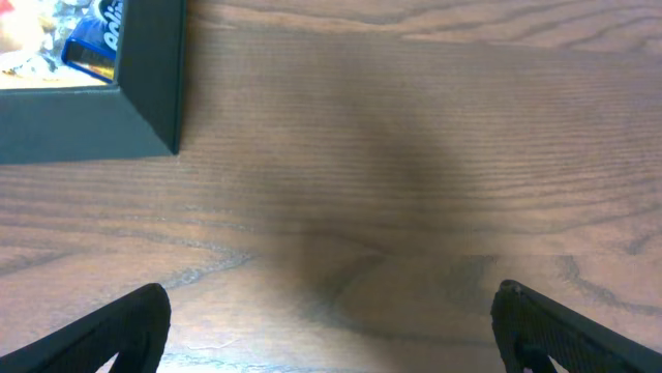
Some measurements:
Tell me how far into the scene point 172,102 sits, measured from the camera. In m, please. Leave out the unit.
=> 0.227
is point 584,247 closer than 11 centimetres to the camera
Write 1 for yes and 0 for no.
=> 0
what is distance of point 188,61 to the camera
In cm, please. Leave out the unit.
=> 25.5
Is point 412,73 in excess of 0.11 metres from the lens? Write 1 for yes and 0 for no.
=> 1
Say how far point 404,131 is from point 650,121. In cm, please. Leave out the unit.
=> 20.8
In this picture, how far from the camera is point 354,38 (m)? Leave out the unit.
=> 0.276
